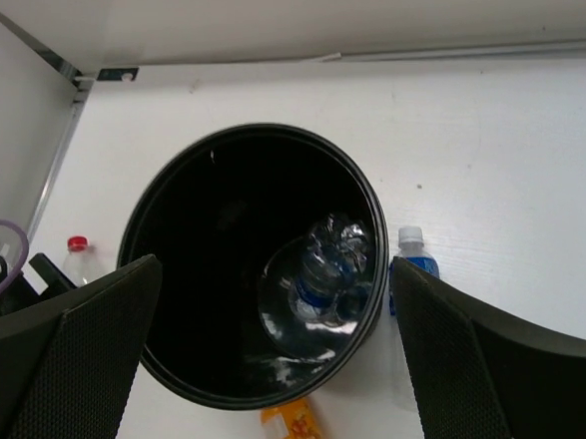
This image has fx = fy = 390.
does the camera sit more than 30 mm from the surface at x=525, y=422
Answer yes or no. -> Yes
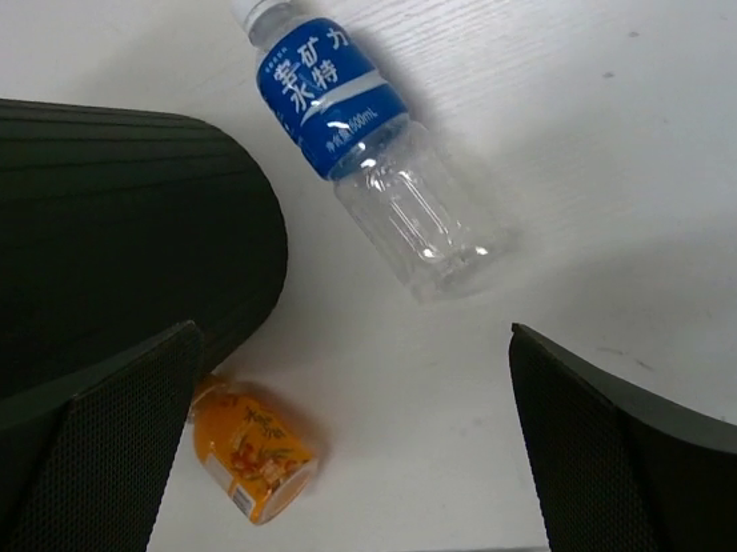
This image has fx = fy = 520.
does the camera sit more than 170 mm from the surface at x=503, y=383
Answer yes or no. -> Yes
